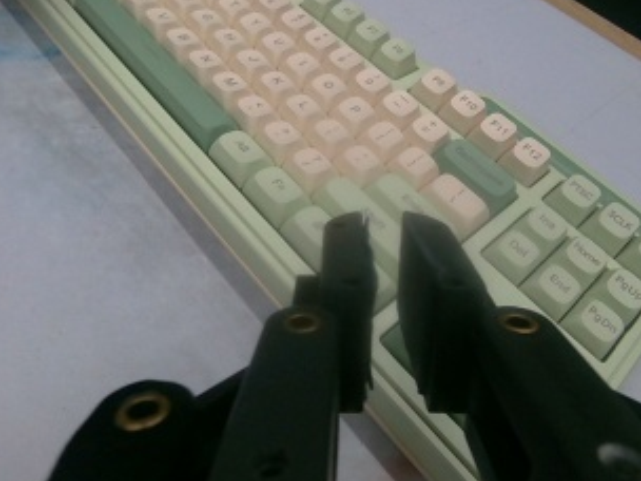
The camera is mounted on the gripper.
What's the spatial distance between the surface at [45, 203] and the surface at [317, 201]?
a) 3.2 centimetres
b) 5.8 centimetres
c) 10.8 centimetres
c) 10.8 centimetres
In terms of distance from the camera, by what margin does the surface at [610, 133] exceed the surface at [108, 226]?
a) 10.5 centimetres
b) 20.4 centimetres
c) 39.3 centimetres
a) 10.5 centimetres
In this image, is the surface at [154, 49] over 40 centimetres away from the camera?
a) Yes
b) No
b) No
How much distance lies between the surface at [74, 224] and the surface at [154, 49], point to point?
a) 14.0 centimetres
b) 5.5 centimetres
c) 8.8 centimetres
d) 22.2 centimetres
c) 8.8 centimetres
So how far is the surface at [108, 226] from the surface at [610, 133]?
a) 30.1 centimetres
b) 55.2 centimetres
a) 30.1 centimetres
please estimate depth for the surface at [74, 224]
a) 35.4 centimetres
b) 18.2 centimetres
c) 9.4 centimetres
b) 18.2 centimetres
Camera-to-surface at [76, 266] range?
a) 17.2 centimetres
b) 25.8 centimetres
a) 17.2 centimetres
